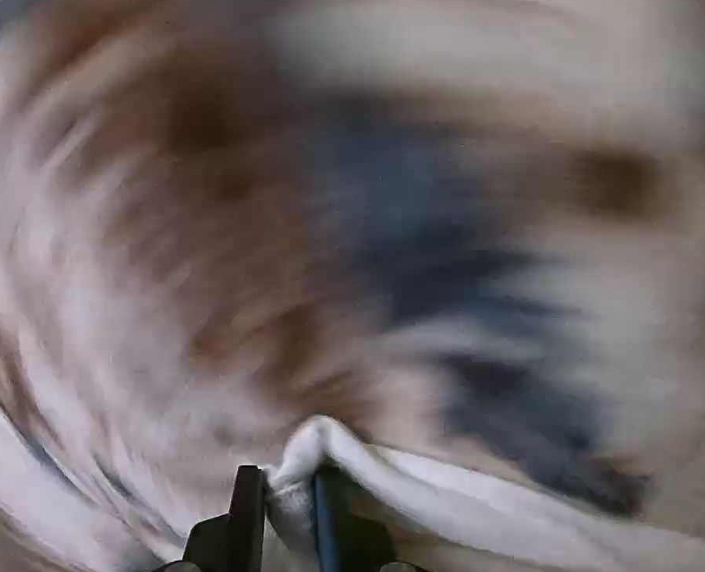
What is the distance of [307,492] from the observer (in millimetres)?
97

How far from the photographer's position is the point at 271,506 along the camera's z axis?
10.1cm

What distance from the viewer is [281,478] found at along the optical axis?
9.9cm

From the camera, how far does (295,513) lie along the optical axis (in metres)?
0.099

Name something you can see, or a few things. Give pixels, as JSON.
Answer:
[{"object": "white cotton pants", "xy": [485, 513]}]

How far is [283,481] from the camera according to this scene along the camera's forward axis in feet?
0.323

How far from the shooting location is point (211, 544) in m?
0.081
